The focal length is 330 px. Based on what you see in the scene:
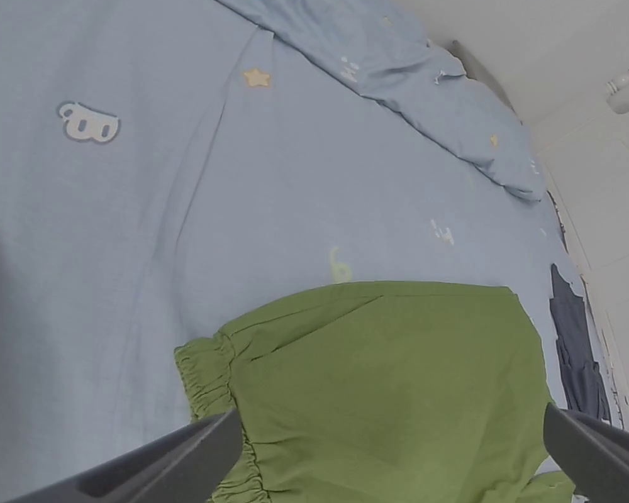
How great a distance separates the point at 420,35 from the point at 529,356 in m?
0.660

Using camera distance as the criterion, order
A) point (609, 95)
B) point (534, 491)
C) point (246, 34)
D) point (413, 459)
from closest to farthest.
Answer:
1. point (413, 459)
2. point (534, 491)
3. point (246, 34)
4. point (609, 95)

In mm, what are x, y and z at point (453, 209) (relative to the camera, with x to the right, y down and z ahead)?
(213, -68, 473)

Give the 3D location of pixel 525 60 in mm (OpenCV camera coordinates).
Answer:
(1026, -1008, 1291)

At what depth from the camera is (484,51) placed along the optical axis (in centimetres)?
129.4

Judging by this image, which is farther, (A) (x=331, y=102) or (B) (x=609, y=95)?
(B) (x=609, y=95)

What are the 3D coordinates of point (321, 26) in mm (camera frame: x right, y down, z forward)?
(-5, -330, 429)

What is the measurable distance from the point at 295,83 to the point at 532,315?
1.731 feet

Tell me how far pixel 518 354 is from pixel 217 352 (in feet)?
1.312

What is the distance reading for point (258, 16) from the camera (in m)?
0.392

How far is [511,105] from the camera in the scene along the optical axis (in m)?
1.352

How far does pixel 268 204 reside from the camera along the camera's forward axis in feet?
0.931

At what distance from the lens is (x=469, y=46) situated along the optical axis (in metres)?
1.291

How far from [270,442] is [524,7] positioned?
5.874 feet

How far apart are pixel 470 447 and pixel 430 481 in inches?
2.77

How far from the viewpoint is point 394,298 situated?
12.13 inches

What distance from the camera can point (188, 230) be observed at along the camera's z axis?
23.4cm

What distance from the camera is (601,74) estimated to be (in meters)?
0.907

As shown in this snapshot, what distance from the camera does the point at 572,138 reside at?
948mm

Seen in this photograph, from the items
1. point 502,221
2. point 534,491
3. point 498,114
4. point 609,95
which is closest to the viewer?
point 534,491

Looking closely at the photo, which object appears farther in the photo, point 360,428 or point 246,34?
point 246,34

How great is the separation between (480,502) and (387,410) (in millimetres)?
141

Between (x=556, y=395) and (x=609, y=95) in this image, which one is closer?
(x=556, y=395)
